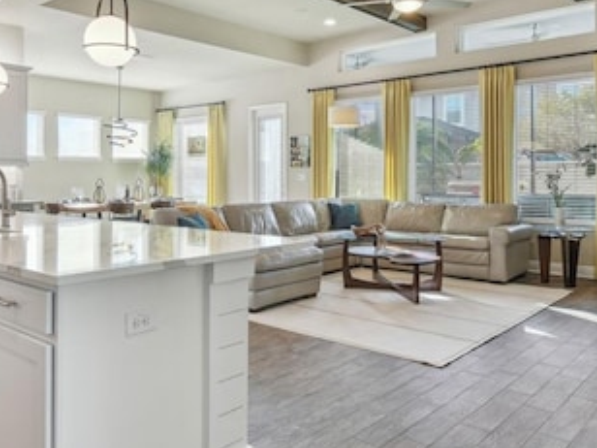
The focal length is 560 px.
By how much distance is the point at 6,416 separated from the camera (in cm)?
194

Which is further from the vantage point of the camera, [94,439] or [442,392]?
[442,392]

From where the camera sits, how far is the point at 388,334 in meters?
4.38

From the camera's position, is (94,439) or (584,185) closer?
(94,439)

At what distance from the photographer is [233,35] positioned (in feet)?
25.4

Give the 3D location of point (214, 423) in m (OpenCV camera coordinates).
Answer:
(-0.34, 0.77, 2.24)

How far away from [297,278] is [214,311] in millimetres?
3234

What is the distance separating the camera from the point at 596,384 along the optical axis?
3.49 meters

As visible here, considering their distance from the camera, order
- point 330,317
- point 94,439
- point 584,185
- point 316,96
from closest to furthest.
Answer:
1. point 94,439
2. point 330,317
3. point 584,185
4. point 316,96

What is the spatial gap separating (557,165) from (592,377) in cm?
406

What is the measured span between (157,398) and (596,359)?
10.2 feet

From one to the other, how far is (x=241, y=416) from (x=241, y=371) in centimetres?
18

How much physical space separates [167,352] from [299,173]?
749 cm

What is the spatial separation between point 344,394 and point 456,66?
564 cm

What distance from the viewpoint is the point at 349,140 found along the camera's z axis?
29.3 feet

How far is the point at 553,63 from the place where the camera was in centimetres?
687

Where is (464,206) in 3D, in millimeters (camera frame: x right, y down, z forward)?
(2073, -248, 7214)

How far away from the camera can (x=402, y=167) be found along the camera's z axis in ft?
26.6

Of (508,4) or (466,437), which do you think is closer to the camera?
(466,437)

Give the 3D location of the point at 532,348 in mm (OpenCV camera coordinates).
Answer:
(1628, 853, 4146)

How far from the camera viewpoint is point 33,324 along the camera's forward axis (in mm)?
1778

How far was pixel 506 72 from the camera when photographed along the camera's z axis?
23.1 feet

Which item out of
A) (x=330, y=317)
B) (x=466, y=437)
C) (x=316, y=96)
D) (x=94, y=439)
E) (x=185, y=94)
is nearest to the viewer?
(x=94, y=439)
